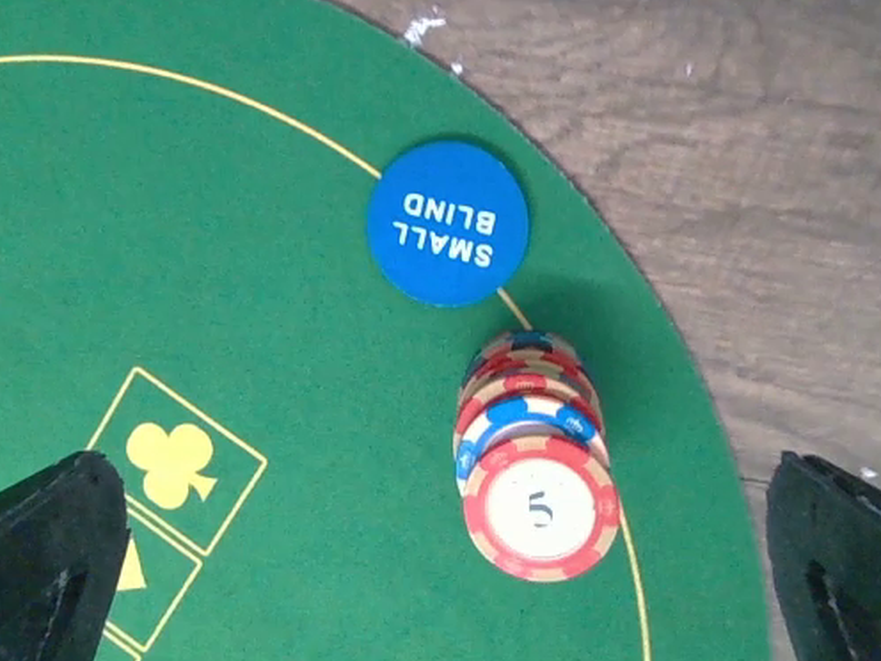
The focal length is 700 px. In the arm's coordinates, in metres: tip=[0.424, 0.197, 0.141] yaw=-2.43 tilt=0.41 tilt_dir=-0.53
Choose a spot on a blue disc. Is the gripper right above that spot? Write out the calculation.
Blue disc: pixel (448, 215)
Going straight down, the gripper lands at: (495, 350)
Gap right in the picture ≈ -0.016 m
Gap up in the picture ≈ 0.037 m
Picture right, in the arm's axes = (cos(yaw), sin(yaw)) = (cos(-2.43), sin(-2.43)) = (-0.757, -0.653)
Picture up, in the arm's axes = (-sin(yaw), cos(yaw)) = (0.653, -0.757)
Move = gap right × picture right + gap up × picture up = -0.016 × (-0.757, -0.653) + 0.037 × (0.653, -0.757) = (0.036, -0.018) m
Goal = tip + move = (0.424, 0.197) + (0.036, -0.018) = (0.460, 0.179) m
Length of the move = √(0.036² + (-0.018)²) = 0.040 m
Lined up (within 0.02 m)? 0.040 ≥ 0.02, so no
